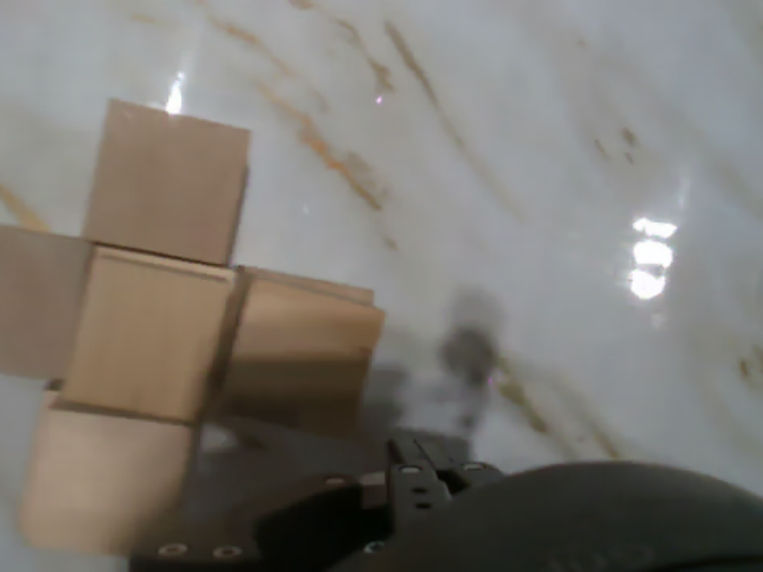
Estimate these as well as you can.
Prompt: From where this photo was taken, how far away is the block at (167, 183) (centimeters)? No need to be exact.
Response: 29cm from the camera.

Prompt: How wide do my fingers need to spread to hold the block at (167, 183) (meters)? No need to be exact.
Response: I'd put it at 0.06m.

